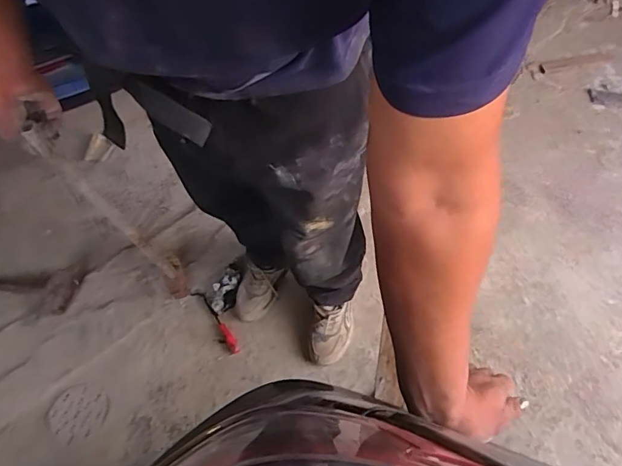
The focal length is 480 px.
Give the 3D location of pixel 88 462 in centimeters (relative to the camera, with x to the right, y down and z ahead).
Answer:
(-51.7, 53.8, 117.8)

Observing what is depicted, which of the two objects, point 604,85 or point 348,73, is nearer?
point 348,73

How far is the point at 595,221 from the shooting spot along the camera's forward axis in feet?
4.423

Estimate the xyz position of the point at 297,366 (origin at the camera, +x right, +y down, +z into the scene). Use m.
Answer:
(-0.031, 0.345, 1.256)

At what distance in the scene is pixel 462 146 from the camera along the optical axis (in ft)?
0.928

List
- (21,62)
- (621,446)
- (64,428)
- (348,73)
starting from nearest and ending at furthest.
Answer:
(348,73)
(21,62)
(621,446)
(64,428)

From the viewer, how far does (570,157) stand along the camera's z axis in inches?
57.54

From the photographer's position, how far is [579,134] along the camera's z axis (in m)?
1.488

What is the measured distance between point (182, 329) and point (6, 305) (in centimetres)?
58.2

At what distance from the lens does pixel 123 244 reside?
1.621m

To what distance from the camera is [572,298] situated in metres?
1.244

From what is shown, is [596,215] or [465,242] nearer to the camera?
[465,242]

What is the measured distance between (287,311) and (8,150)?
1189 millimetres

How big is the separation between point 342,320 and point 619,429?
70.1cm

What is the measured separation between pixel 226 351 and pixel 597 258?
1.052 meters

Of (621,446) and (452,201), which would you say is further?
(621,446)

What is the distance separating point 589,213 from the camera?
1363mm

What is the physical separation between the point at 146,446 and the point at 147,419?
0.204 ft

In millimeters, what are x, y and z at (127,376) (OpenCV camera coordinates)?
(-479, 380, 1314)

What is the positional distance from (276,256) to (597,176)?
3.350 feet

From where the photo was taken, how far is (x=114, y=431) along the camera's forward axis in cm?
121.9

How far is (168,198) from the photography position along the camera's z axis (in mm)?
1570

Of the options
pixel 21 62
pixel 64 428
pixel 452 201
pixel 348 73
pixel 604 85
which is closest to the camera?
pixel 452 201
